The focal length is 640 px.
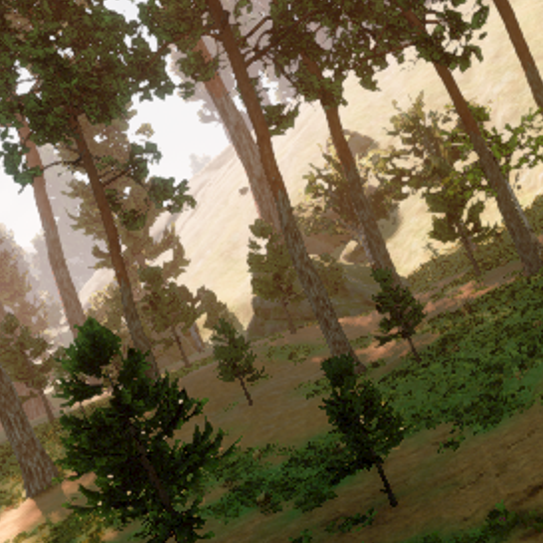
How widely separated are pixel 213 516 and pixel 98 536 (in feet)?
14.5

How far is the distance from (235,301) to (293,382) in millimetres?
25953

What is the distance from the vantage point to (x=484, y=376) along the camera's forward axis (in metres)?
18.9

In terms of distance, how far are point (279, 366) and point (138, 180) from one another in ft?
34.7

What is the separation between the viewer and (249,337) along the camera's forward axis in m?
38.4

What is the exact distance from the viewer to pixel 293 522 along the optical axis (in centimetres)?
1601

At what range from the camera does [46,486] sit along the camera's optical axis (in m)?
26.8

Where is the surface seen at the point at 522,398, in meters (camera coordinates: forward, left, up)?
(16.83, -6.97, -3.51)

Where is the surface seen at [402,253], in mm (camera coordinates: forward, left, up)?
(42786, -9221, 1249)

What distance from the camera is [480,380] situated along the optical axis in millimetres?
19041

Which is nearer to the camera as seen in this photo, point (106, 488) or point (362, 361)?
point (106, 488)

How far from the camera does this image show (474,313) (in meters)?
23.8

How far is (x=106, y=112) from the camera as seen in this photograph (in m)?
25.1

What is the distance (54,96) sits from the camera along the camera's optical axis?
2555 cm

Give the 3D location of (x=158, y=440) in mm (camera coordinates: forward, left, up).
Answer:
(13224, 2139, -3351)

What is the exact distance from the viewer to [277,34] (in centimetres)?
2306

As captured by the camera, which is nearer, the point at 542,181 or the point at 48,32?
the point at 48,32

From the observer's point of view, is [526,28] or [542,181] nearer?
[542,181]

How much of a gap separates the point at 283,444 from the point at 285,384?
5473 mm

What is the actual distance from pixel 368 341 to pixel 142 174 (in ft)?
40.8

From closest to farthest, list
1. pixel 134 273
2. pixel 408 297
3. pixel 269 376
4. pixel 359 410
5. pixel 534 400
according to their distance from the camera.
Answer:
1. pixel 359 410
2. pixel 534 400
3. pixel 408 297
4. pixel 269 376
5. pixel 134 273

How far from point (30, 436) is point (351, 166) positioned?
1704 centimetres

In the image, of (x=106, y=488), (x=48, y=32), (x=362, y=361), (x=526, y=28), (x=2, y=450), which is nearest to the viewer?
(x=106, y=488)
